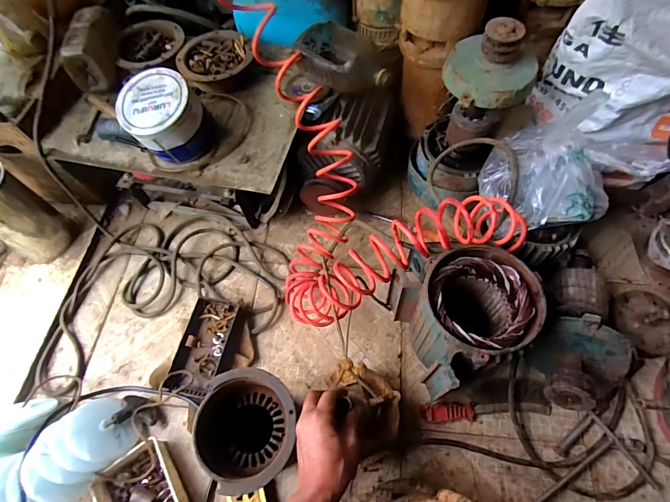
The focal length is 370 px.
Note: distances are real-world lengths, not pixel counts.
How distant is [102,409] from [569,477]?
2.540 ft

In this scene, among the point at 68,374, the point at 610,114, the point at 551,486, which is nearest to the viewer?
the point at 551,486

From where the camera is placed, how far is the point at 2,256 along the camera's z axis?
0.839 metres

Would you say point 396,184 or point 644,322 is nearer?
point 644,322

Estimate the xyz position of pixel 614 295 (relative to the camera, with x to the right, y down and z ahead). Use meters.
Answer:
(0.540, 0.087, 0.721)

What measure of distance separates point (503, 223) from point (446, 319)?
0.681 feet

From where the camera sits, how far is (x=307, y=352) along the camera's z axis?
72.1 centimetres

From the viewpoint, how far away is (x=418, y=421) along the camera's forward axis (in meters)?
0.647

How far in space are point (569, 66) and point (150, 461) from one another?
97.6 centimetres

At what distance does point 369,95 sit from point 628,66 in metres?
0.438

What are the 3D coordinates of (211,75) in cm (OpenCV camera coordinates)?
(-23.7, -33.8, 72.0)

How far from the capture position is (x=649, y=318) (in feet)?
2.187

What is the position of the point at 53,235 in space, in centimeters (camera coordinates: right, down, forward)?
(-62.4, -3.4, 83.0)

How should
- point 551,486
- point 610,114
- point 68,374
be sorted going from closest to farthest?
point 551,486 < point 610,114 < point 68,374

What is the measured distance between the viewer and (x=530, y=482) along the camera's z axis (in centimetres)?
60.0

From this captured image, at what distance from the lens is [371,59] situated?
64.8 cm

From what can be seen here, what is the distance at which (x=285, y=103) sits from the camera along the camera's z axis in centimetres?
72.0

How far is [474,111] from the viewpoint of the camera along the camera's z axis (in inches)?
27.50

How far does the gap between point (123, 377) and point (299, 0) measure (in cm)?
81.5

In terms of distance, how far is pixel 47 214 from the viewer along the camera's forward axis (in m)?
0.837

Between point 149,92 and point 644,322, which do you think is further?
point 644,322

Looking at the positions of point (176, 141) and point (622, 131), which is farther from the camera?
point (622, 131)

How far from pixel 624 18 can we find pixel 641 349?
0.541 meters
